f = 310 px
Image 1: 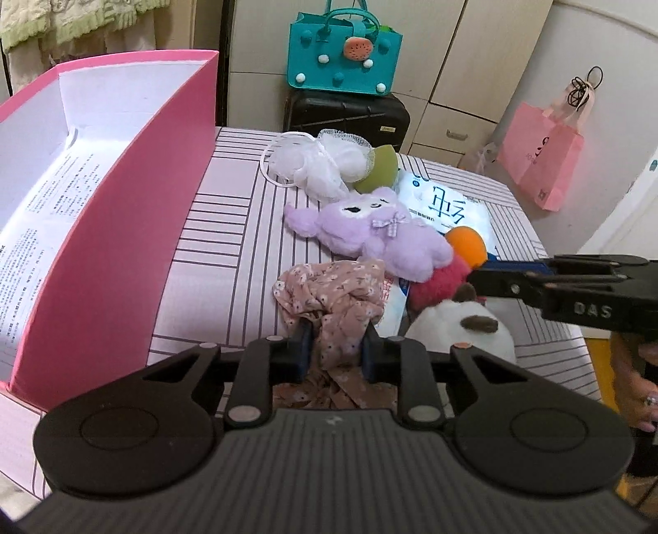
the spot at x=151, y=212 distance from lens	15.4 cm
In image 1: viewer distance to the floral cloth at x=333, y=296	14.8 cm
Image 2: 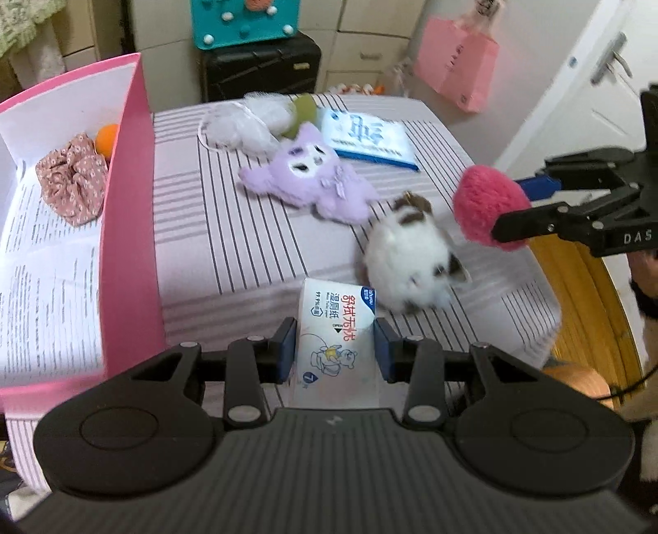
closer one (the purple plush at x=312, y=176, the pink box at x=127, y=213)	The pink box
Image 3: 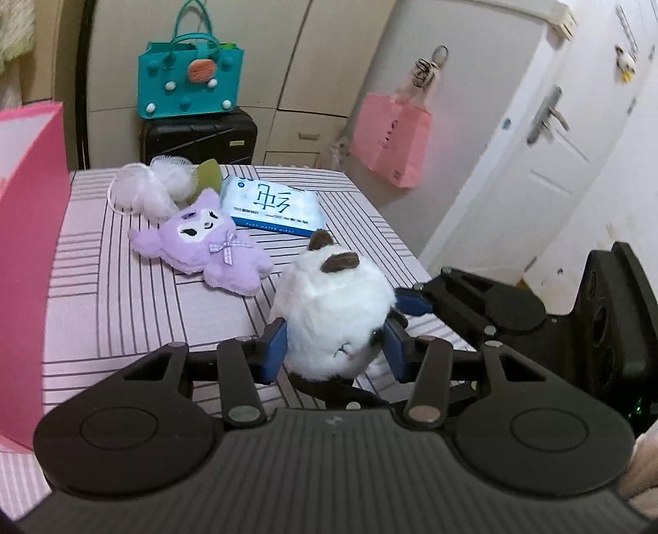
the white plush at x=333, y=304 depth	14.4 cm
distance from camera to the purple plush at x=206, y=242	23.5 cm
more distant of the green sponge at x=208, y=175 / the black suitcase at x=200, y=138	The black suitcase
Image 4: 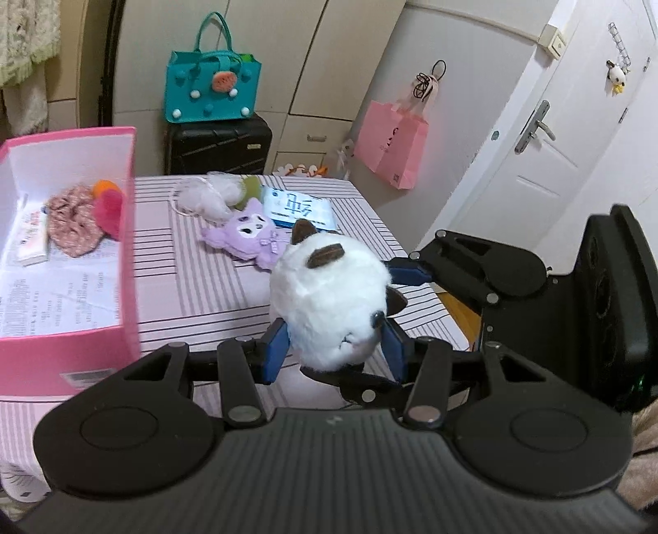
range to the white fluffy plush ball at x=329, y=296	14.4 cm
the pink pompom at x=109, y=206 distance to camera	28.9 cm
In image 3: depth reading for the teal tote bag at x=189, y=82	67.8 cm
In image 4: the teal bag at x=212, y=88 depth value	78.1 cm
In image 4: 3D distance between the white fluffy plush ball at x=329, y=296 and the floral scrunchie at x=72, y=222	33.0 cm
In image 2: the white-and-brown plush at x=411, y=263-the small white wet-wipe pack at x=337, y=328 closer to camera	The small white wet-wipe pack
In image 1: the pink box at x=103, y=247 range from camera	10.2 cm
